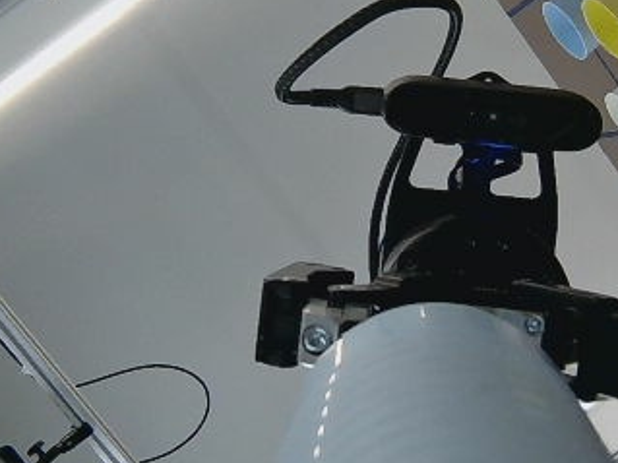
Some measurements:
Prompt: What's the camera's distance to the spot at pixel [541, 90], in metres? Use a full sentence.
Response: The camera sees the spot at pixel [541, 90] at a depth of 0.317 metres.

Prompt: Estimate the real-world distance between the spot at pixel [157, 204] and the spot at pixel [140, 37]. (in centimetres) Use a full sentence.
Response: The distance from the spot at pixel [157, 204] to the spot at pixel [140, 37] is 43.5 centimetres.

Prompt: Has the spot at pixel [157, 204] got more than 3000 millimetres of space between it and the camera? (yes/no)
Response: no

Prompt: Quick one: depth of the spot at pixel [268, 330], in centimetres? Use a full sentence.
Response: Looking through the camera, the spot at pixel [268, 330] is about 32.1 centimetres away.

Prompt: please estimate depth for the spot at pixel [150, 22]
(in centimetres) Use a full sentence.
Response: In camera coordinates, the spot at pixel [150, 22] has a depth of 238.7 centimetres.

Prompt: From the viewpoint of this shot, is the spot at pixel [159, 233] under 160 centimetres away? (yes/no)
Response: no

